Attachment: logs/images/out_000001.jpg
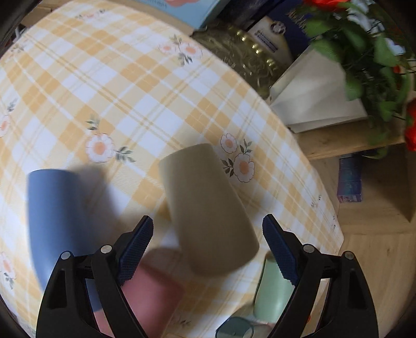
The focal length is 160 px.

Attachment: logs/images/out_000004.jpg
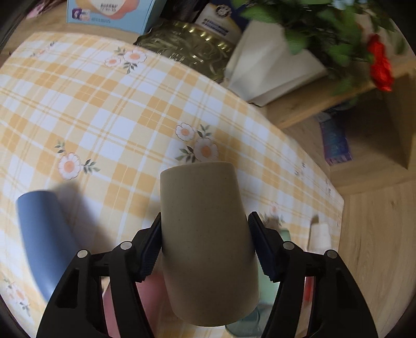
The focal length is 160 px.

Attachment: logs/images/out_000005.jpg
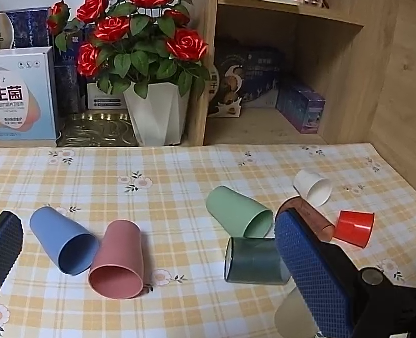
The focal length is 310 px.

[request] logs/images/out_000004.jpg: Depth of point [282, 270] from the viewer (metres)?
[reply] 0.060
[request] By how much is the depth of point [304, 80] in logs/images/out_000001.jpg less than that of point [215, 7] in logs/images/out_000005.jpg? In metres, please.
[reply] 0.374
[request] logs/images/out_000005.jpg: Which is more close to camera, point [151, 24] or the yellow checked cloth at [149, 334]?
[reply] yellow checked cloth at [149, 334]
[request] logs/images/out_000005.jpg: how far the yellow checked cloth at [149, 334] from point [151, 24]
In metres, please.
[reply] 0.507
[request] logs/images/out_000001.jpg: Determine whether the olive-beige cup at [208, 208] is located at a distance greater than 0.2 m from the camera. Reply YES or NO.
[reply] NO
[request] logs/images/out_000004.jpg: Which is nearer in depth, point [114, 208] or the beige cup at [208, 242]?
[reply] beige cup at [208, 242]
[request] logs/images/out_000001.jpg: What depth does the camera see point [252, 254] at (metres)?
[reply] 0.114
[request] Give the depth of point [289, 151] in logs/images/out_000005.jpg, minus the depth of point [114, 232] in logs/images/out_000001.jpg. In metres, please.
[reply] 0.665
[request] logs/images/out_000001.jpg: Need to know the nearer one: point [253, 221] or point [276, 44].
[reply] point [253, 221]
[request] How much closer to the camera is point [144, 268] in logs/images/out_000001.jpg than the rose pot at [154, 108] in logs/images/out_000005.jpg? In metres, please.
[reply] 0.573
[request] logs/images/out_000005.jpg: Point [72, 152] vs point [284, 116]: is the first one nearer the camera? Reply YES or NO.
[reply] YES
